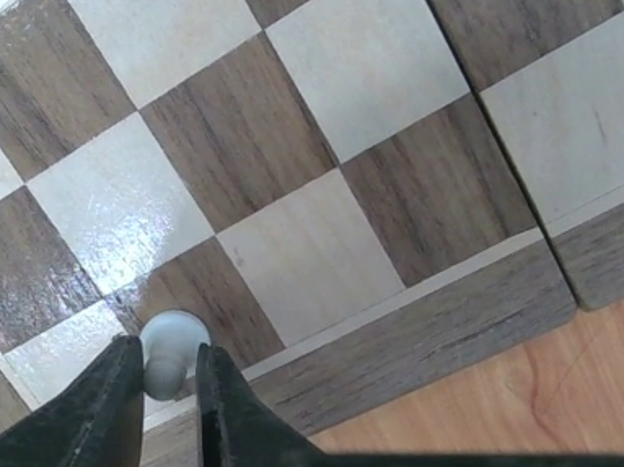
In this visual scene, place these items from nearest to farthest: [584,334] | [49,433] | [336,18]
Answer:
[49,433] → [336,18] → [584,334]

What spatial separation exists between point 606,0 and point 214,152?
0.254ft

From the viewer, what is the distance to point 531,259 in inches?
6.06

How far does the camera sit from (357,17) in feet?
0.452

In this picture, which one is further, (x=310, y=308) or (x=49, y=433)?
(x=310, y=308)

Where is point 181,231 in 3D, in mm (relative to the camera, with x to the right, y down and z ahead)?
(-28, 0, 149)

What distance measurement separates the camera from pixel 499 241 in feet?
0.500

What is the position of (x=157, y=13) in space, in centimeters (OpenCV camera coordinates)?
(-3.0, -4.3, 13.6)

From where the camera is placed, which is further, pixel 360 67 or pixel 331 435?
pixel 331 435

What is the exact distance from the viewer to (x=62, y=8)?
5.28 inches

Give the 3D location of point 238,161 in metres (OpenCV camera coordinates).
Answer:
(-0.015, -0.015, 0.145)

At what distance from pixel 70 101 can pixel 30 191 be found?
0.072ft

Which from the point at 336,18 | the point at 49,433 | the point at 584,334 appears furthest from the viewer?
the point at 584,334

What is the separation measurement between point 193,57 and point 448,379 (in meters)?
0.108

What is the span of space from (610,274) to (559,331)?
0.036 metres

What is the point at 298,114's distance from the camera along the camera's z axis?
143 mm

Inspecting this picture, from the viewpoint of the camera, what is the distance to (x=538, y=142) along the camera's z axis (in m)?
0.147

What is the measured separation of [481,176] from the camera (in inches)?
5.83

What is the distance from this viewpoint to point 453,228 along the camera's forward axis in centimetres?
15.1

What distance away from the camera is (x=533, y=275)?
15.5 cm

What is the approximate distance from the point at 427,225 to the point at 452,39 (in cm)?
3.7

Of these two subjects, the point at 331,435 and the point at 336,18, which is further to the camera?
the point at 331,435

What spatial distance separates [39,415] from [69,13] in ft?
0.267
